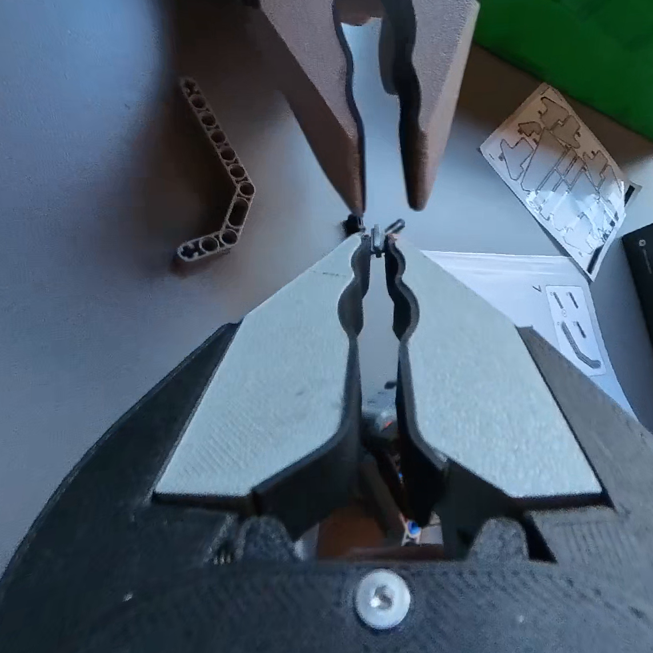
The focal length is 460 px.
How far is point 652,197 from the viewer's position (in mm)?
325

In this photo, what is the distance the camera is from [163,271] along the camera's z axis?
0.174m

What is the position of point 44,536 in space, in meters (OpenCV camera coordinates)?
(-0.035, 0.026, 0.067)

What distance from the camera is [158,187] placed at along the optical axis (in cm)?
18.0

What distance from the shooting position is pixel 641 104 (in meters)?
0.308

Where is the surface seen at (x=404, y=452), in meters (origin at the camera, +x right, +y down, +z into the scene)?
(0.014, 0.021, 0.080)

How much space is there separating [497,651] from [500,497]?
0.020 metres

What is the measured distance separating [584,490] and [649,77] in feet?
1.146

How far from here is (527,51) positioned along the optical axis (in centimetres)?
27.8

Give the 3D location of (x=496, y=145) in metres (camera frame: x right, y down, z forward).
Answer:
(0.107, -0.113, 0.265)

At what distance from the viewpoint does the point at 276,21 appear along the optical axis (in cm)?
12.1

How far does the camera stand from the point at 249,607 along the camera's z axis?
5.4cm

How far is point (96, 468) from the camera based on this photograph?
7.4cm

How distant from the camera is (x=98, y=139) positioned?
17.5 centimetres
